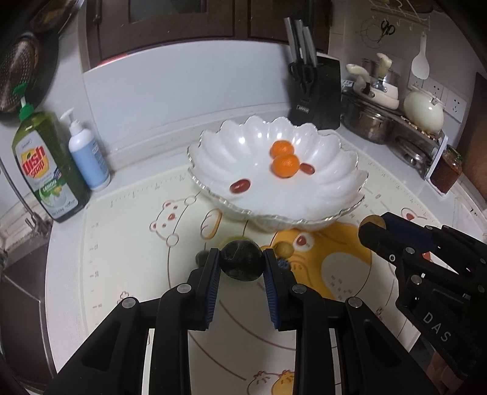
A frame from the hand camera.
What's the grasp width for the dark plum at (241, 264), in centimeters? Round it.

3 cm

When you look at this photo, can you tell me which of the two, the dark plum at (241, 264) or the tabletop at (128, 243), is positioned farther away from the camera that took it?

The tabletop

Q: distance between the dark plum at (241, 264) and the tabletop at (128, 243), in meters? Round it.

0.22 m

